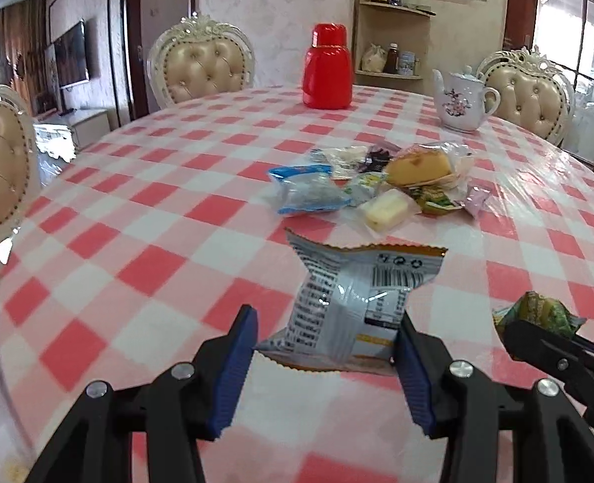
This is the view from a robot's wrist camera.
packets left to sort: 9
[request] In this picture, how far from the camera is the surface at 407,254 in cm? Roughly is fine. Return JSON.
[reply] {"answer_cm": 11}
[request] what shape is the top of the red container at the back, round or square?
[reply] round
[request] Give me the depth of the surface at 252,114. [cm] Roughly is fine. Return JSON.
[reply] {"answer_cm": 71}
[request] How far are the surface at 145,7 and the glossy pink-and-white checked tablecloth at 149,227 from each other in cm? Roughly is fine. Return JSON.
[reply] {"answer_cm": 286}
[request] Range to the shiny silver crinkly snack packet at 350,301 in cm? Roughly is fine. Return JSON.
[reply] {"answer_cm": 10}
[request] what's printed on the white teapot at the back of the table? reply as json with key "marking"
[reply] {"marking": "floral design"}
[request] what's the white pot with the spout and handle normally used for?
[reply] brewing and pouring tea
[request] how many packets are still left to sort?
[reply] 9 packets
